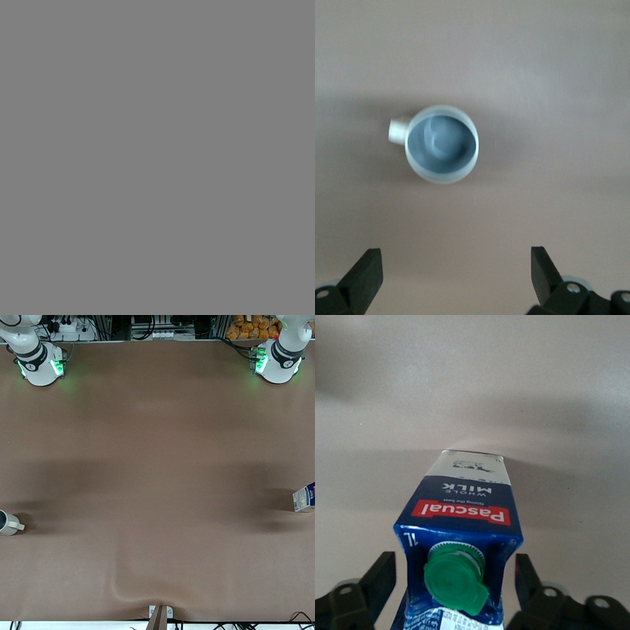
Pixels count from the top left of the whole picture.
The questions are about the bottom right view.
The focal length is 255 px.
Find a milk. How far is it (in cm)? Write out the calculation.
Location: (459, 531)
Edge pixels: (398, 539), (522, 542)
Apparent size = sqrt((522 - 398)**2 + (542 - 539)**2) = 124 px
Physical size ~ 6.6 cm
Depth = focal length * physical size / apparent size = 255 * 6.6 / 124 = 13.6 cm
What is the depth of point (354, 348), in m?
0.281
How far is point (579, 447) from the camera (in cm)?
30.5
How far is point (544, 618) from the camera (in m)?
0.088
